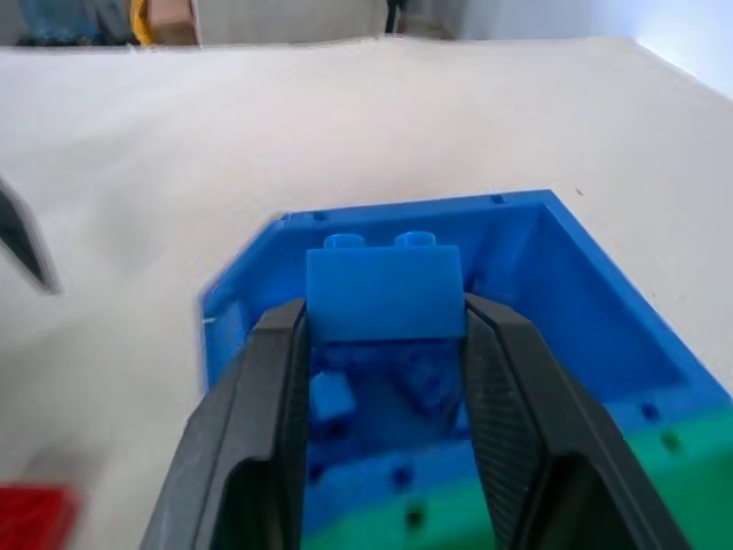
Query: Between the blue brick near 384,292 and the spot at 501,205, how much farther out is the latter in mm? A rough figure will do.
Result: Around 124 millimetres, I think.
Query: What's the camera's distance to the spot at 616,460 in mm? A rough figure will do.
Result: Roughly 58 millimetres from the viewpoint.
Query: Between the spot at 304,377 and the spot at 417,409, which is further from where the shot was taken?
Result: The spot at 417,409 sits farther back.
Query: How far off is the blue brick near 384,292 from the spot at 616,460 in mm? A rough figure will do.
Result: 50 millimetres
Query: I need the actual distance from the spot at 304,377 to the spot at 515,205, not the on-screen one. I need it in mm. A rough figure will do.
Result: Close to 173 millimetres.
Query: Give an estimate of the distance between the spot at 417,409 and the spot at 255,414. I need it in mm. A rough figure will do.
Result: My estimate is 153 millimetres.
